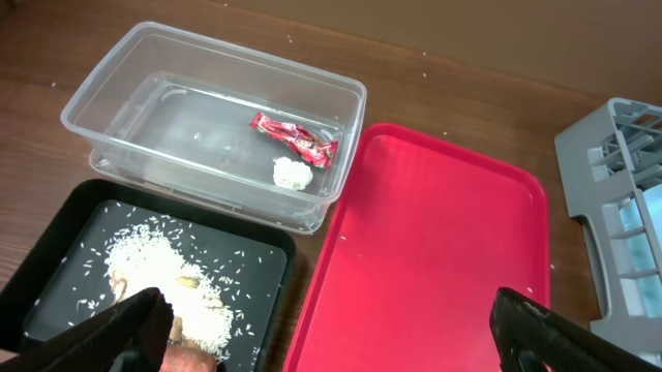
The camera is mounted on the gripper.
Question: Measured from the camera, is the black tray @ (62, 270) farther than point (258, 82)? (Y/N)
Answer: N.

